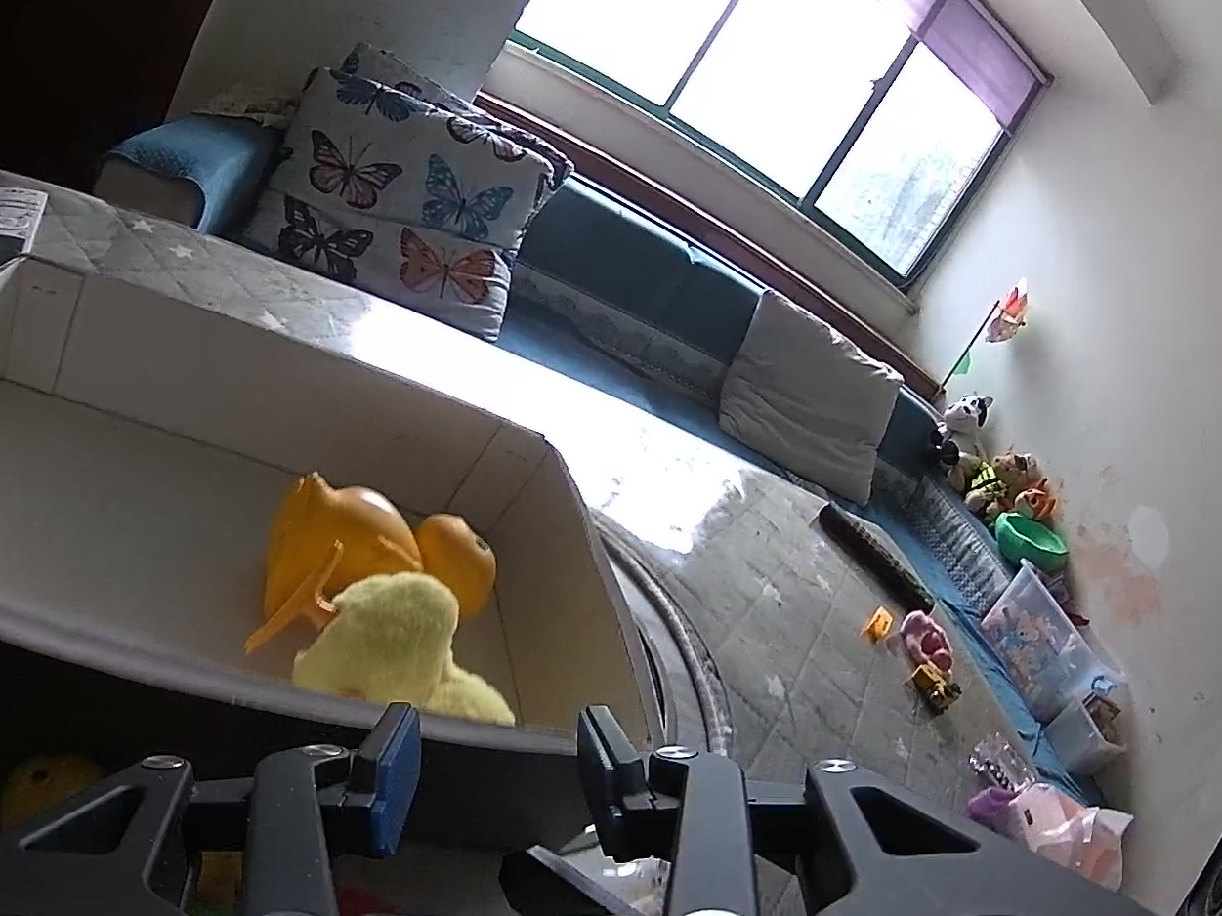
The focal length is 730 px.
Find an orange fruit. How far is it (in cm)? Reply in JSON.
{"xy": [461, 559], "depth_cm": 29.2}
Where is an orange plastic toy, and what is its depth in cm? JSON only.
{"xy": [340, 532], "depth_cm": 26.1}
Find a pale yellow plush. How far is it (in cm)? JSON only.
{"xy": [398, 630], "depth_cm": 22.5}
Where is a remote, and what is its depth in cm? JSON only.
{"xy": [4, 235], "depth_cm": 35.7}
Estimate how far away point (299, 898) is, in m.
0.067
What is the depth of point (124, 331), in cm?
28.2
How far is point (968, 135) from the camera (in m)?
2.298
